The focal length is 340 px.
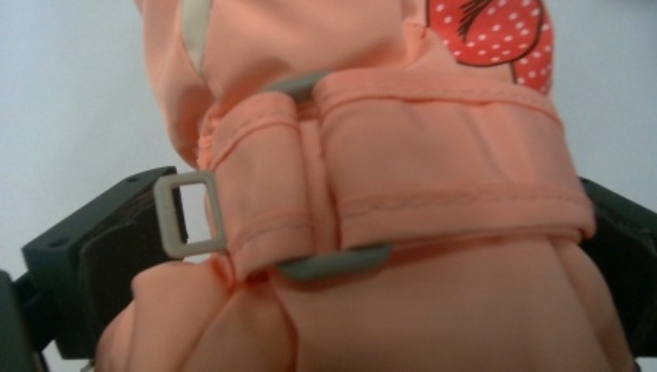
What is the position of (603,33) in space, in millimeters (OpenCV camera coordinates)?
(132, -74, 161)

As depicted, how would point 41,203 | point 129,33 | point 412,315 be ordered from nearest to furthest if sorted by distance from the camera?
point 412,315 → point 41,203 → point 129,33

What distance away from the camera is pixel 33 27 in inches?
6.03

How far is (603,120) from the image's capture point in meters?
0.15

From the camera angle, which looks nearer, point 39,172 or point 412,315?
point 412,315

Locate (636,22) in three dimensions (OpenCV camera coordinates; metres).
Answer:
(0.150, -0.080, 0.163)

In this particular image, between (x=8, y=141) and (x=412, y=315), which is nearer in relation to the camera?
(x=412, y=315)

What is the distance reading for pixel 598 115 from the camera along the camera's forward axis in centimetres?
15.0

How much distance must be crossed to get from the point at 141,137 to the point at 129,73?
3.2cm

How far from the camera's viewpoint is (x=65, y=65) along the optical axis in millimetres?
149

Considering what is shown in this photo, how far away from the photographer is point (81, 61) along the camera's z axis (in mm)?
150

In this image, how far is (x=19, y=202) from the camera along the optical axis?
13.2 centimetres

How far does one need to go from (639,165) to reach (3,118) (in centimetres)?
27.2

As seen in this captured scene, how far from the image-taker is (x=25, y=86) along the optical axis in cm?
14.5

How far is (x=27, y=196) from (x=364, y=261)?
149 millimetres

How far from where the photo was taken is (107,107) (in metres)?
0.14

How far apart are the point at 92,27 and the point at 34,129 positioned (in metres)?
0.05

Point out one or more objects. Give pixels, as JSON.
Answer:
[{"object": "cuff", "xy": [433, 155]}]
